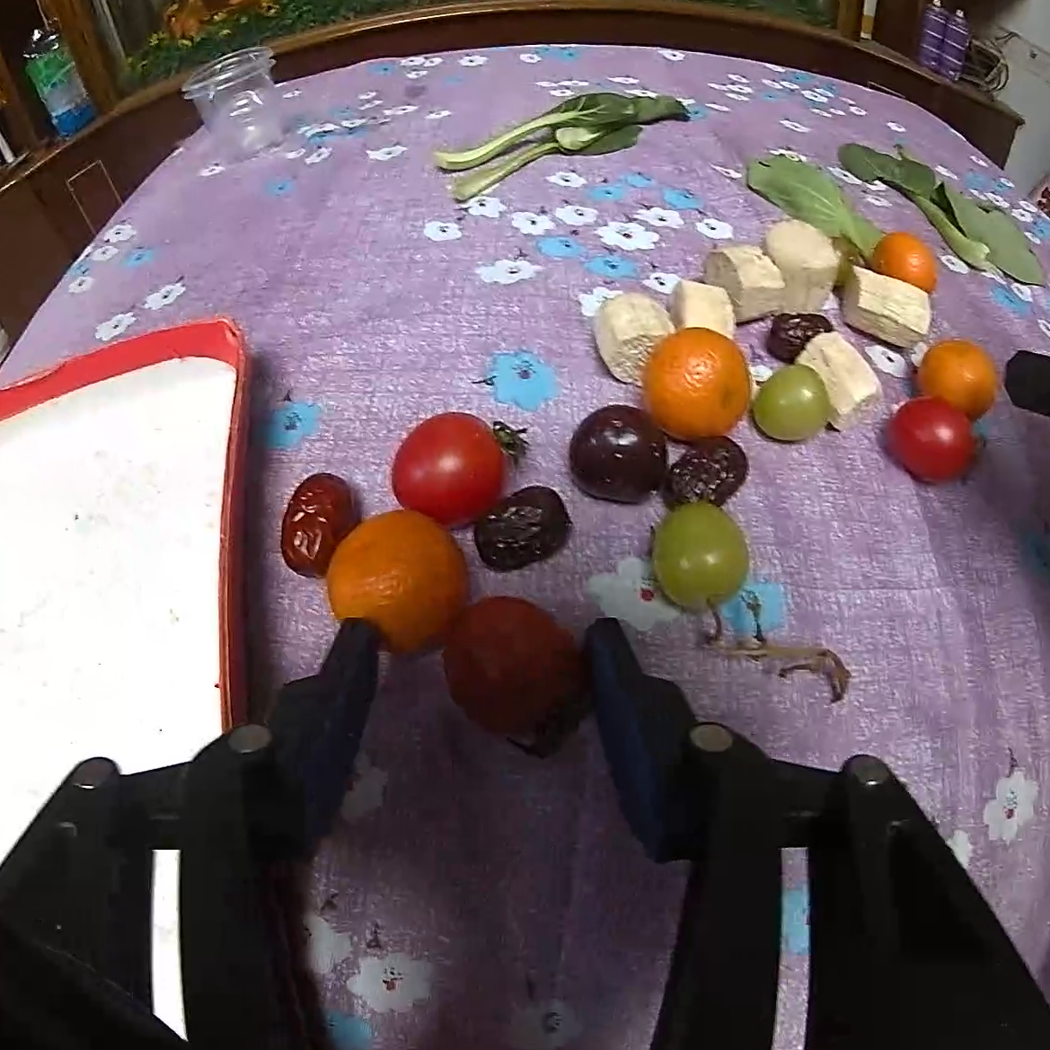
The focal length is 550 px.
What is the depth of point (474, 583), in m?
0.152
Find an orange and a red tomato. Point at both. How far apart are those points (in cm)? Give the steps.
Orange: at (693, 377), depth ≈ 14.9 cm
Red tomato: at (449, 466), depth ≈ 14.6 cm
Gap across the image ≈ 7.5 cm
Depth gap = 14.9 - 14.6 = 0.3 cm
Distance = √(gap across the image² + depth gap²) = √(7.5² + 0.3²) = 7.5 cm
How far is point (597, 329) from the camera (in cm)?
18.3
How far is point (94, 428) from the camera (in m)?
0.196
